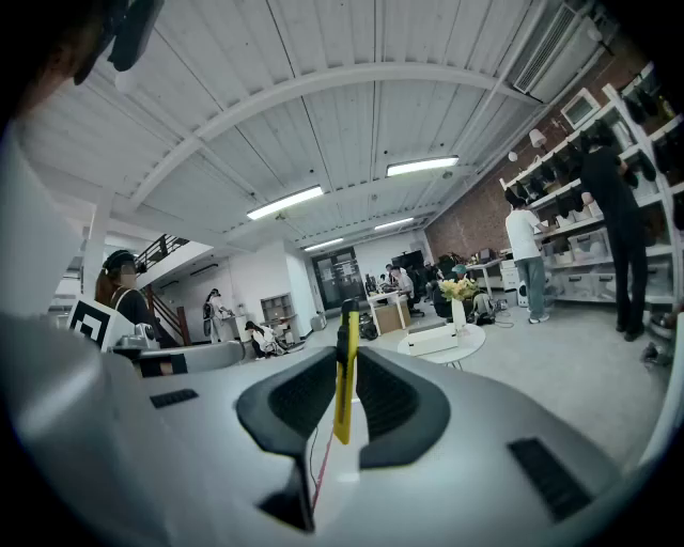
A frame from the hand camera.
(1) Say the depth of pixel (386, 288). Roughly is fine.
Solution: ~3.2 meters
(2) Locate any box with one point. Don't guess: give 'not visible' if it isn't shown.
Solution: (434, 338)
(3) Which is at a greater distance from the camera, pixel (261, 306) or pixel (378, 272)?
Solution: pixel (378, 272)
